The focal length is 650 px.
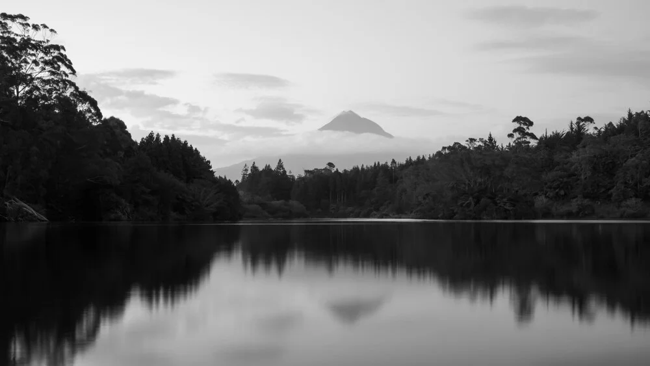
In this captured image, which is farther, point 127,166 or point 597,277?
point 127,166

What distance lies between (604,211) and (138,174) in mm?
51722

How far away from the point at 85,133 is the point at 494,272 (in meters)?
48.8

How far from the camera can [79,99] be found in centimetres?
5756

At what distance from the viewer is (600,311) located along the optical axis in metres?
8.69

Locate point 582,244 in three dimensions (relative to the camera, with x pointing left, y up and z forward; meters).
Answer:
(-9.34, -2.21, 23.47)

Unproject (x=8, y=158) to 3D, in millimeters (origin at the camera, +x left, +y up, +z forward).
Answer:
(23351, 1776, 47844)

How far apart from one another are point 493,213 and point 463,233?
143 ft

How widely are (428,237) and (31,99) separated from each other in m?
38.4

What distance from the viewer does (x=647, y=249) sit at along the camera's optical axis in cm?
1995

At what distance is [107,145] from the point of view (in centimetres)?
6203

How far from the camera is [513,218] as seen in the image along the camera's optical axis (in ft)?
246

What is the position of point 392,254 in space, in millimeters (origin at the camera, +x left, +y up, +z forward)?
(-2008, -2114, 19156)

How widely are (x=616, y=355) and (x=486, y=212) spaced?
7199 centimetres

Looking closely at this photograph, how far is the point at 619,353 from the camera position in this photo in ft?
20.2

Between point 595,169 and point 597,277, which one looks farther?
point 595,169

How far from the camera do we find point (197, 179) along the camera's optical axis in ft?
260

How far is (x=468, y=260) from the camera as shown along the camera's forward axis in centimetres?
1683

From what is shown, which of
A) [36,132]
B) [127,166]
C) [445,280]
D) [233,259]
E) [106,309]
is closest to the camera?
[106,309]

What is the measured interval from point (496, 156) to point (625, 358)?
7626 cm

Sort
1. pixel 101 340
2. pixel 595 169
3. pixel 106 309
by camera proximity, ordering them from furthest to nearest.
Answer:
1. pixel 595 169
2. pixel 106 309
3. pixel 101 340

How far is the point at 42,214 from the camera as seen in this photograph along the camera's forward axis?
5222 cm

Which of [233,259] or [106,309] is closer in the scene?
[106,309]
